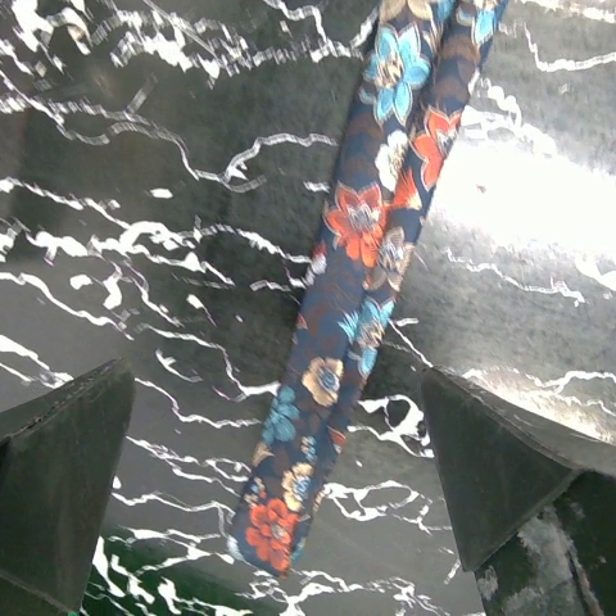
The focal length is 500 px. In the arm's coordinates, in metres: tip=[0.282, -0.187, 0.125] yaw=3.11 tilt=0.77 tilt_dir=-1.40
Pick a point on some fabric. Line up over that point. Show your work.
Fabric: at (431, 44)
Where the gripper would land: (318, 328)
Gap right in the image: about 0.048 m
Gap up in the image: about 0.131 m
Image right, in the arm's axes = (cos(yaw), sin(yaw)) = (cos(3.11), sin(3.11)) = (-1.000, 0.032)
Image up, in the arm's axes = (-sin(yaw), cos(yaw)) = (-0.032, -1.000)
Move = gap right * image right + gap up * image up = 0.048 * (-1.000, 0.032) + 0.131 * (-0.032, -1.000) = (-0.052, -0.129) m
Target = tip + move = (0.282, -0.187) + (-0.052, -0.129) = (0.230, -0.316) m
Distance to move = sqrt((-0.052)^2 + (-0.129)^2) = 0.139 m
Lined up before the move (within 0.02 m)? 0.139 >= 0.02, so no
